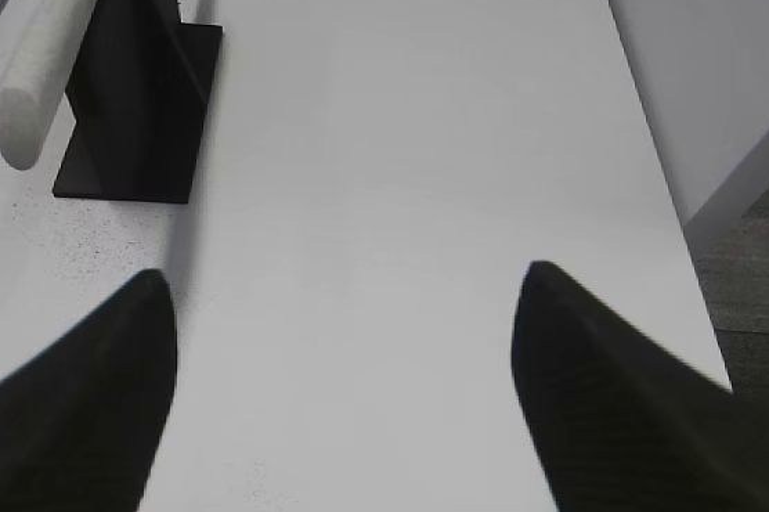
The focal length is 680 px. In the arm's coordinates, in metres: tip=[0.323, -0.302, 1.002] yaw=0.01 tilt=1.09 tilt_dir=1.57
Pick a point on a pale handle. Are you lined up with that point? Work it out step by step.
Pale handle: at (39, 71)
Where the gripper would land if lowered straight down: below the image
Offset right in the image ≈ -0.113 m
Offset up in the image ≈ 0.139 m
Image right, in the arm's axes = (cos(yaw), sin(yaw)) = (cos(0.01), sin(0.01)) = (1.000, 0.010)
Image up, in the arm's axes = (-sin(yaw), cos(yaw)) = (-0.010, 1.000)
Move = offset right × image right + offset up × image up = -0.113 × (1.000, 0.010) + 0.139 × (-0.010, 1.000) = (-0.114, 0.138) m
Goal = tip + move = (0.323, -0.302) + (-0.114, 0.138) = (0.209, -0.164) m
Distance to move = √((-0.114)² + 0.138²) = 0.179 m
Lined up (within 0.02 m)? 0.179 ≥ 0.02, so no
